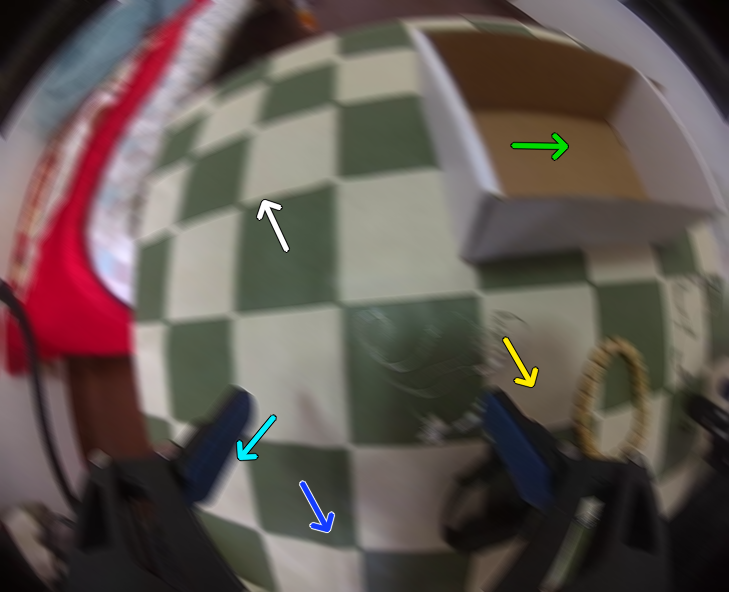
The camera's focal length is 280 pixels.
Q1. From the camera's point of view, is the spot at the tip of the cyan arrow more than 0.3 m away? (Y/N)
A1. N

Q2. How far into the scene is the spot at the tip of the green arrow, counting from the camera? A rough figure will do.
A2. About 0.14 m

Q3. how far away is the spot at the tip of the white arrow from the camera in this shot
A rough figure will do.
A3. About 0.18 m

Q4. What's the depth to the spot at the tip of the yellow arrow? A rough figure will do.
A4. About 0.13 m

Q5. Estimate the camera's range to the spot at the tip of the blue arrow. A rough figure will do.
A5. About 0.14 m

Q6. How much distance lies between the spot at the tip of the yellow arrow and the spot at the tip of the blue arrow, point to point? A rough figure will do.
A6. About 0.15 m

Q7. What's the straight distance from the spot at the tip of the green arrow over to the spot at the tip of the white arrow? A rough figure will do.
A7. About 0.22 m

